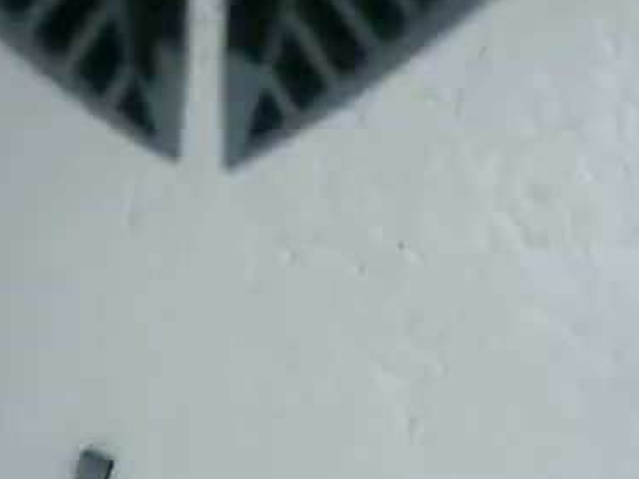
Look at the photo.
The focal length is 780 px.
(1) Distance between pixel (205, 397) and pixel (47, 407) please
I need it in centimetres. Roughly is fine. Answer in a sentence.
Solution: Pixel (47, 407) lies at a distance from pixel (205, 397) of about 6 cm.
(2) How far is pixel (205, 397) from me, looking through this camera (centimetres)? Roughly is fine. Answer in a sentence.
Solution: The distance from the camera to pixel (205, 397) comes out to 32 cm.
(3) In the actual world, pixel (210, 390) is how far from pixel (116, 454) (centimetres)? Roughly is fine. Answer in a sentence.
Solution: Measured point to point, pixel (210, 390) and pixel (116, 454) are 5 cm apart.
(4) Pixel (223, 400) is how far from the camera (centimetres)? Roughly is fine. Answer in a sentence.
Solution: Pixel (223, 400) sits 32 cm from the camera.
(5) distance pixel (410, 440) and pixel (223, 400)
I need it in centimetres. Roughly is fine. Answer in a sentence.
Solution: The real-world distance between pixel (410, 440) and pixel (223, 400) is approximately 8 cm.
